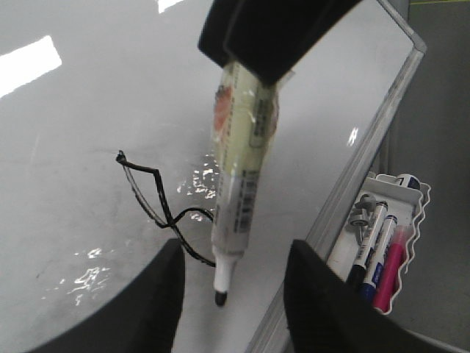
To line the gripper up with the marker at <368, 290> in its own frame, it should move 14.9 centimeters to the right and 20.1 centimeters down.
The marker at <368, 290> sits 33.7 centimeters from the gripper's fingertips.
